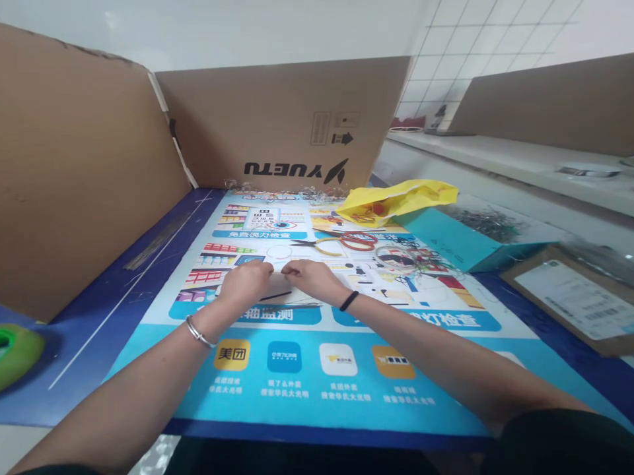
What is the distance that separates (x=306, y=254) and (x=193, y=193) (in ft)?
1.989

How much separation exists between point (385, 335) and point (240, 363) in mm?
198

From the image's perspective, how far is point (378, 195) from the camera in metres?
0.606

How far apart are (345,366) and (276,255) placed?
273mm

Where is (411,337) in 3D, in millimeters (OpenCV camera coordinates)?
(107, 157, 282)

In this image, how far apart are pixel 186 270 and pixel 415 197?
1.886 feet

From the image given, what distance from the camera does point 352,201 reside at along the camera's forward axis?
0.623m

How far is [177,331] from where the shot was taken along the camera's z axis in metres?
0.232

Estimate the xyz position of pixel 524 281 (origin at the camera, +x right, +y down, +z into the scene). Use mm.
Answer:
(360, 106, 473)

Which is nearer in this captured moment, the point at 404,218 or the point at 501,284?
the point at 501,284

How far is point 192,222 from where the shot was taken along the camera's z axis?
55.9 cm

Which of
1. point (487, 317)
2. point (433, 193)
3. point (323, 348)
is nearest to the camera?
point (323, 348)

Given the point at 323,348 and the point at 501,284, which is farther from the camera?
the point at 501,284

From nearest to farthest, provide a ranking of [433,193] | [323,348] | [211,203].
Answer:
[323,348] < [433,193] < [211,203]

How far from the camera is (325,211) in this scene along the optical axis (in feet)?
2.249

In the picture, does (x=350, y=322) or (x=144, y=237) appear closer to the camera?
(x=350, y=322)

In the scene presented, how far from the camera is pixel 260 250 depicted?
1.561 ft

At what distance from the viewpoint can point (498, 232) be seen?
21.31 inches

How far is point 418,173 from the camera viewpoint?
97.3 cm

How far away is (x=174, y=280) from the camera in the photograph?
363 millimetres

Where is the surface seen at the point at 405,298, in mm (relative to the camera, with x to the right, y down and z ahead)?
(148, 143, 416)

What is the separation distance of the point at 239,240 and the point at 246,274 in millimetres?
224

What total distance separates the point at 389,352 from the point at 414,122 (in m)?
1.327
